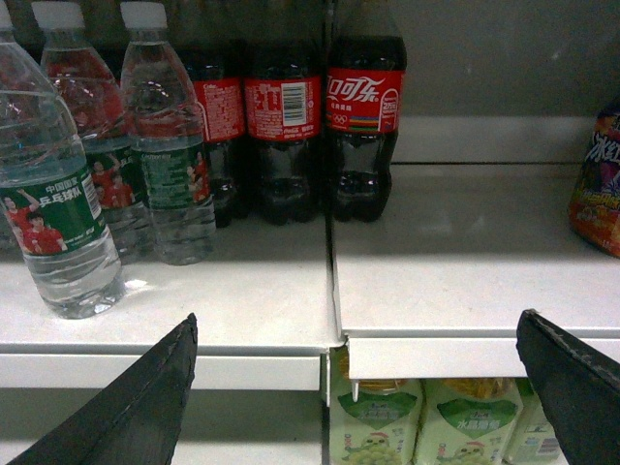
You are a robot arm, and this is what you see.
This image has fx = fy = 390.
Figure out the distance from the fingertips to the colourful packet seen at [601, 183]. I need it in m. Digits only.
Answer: 0.389
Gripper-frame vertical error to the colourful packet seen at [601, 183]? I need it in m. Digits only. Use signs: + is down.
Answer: 0.070
